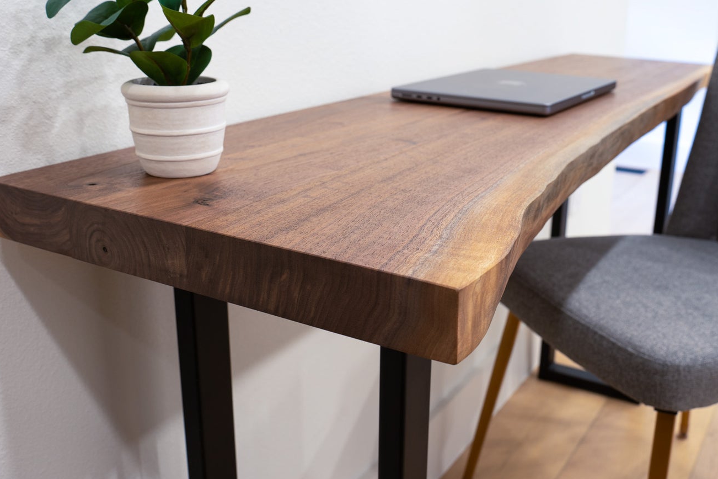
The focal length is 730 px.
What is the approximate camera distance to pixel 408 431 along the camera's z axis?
597 mm

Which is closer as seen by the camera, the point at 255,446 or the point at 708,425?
the point at 255,446

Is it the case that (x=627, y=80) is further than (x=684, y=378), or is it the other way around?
(x=627, y=80)

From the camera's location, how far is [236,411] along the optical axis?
3.12 ft

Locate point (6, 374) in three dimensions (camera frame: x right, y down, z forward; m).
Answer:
(-0.32, 0.12, 0.69)

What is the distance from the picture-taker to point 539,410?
1.69 m

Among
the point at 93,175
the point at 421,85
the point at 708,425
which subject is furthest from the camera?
the point at 708,425

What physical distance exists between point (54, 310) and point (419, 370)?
364mm

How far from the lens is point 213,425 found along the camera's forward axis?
0.72 m

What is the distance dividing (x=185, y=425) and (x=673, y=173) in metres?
1.14

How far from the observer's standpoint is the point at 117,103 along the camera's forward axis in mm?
737

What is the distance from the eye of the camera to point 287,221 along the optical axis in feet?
1.72

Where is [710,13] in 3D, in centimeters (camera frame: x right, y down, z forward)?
(177, -114, 356)

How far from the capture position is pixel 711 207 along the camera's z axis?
1285mm

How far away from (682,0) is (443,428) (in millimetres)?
2979

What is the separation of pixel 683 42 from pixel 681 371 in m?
3.36

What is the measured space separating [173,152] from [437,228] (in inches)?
9.4

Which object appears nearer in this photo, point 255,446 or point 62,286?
point 62,286

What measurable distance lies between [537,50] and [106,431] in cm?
127

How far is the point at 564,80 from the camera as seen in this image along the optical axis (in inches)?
44.3

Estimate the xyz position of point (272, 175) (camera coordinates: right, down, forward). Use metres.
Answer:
(-0.08, -0.06, 0.65)

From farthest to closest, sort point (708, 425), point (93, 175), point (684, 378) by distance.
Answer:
point (708, 425) > point (684, 378) > point (93, 175)

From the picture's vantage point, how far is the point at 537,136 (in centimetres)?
81
